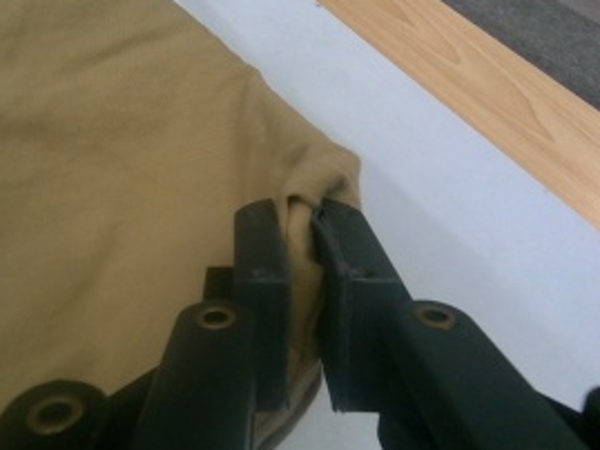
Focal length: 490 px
Tell me how far into the scene the wooden strip seen at [560, 114] sits, measured from the camera.
approximately 34.1 centimeters
Tell me how far into the scene the spot at [208, 72] sits, measured from the camera.
approximately 19.8 centimeters
Tell me how far into the scene the spot at [70, 3] sits, measured from the camera.
approximately 18.9 centimeters
Tell me how far into the scene the spot at [56, 348] sits, measured from the camera.
approximately 14.7 centimeters
Tell me how far into the scene the spot at [576, 255] sits, measured from the camera.
approximately 26.8 centimeters
Tell me how far into the scene the spot at [34, 348] sits, measured from the camera.
approximately 14.5 centimeters
What's the depth to the spot at [565, 63]?
approximately 130.4 centimeters
i need the depth for the spot at [65, 181]
approximately 17.1 centimeters
